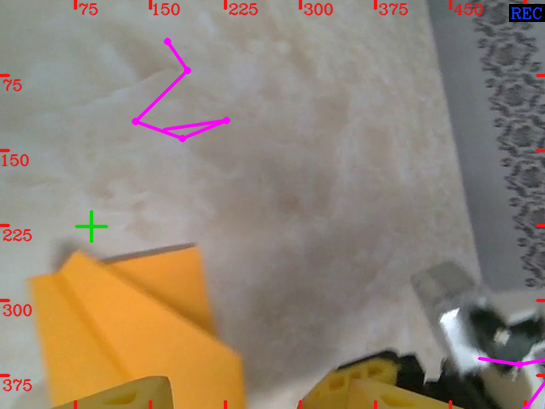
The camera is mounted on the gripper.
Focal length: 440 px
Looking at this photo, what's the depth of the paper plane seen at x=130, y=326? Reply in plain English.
The camera is 21.4 centimetres from the paper plane seen at x=130, y=326.

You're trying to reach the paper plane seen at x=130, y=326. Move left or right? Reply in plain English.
The paper plane seen at x=130, y=326? left.

